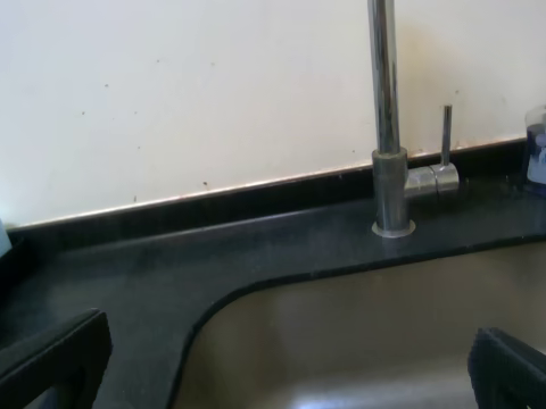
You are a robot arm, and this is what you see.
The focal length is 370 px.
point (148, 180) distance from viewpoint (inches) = 20
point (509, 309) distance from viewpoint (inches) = 14
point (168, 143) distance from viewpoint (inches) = 19
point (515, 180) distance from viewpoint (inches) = 18
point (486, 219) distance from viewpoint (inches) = 15
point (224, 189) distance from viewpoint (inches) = 20
